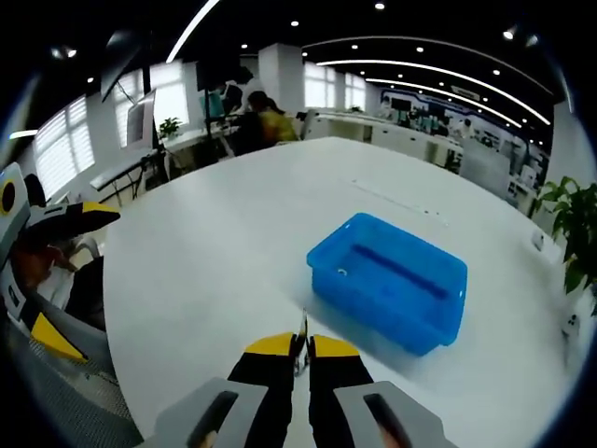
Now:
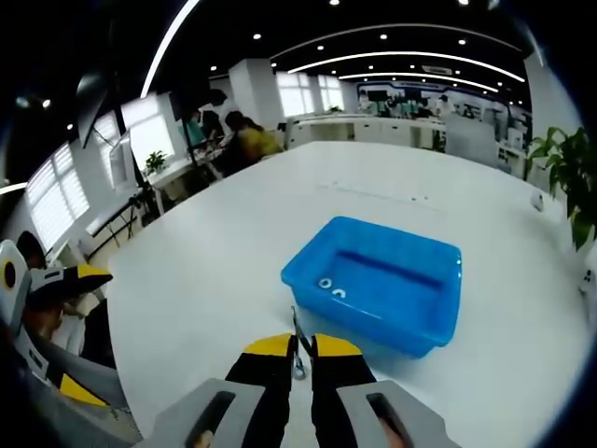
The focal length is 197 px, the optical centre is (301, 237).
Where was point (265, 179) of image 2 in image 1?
[284, 164]
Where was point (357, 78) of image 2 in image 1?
[384, 84]
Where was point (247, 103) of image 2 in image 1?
[272, 86]
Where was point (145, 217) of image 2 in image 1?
[150, 181]
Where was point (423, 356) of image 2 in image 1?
[425, 354]
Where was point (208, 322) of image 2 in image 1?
[216, 294]
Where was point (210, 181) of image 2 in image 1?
[220, 156]
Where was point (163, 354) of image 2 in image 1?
[162, 322]
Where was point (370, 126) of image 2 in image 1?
[389, 133]
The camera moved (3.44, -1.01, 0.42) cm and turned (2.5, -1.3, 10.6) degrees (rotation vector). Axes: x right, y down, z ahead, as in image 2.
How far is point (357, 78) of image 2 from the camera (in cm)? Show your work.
Same point in image 1: (384, 84)
Lens distortion: too large to triangulate
Depth by eye ≈ 435.7 cm
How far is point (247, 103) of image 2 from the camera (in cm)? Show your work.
Same point in image 1: (272, 86)
Lens distortion: too large to triangulate
Depth by eye ≈ 302.0 cm
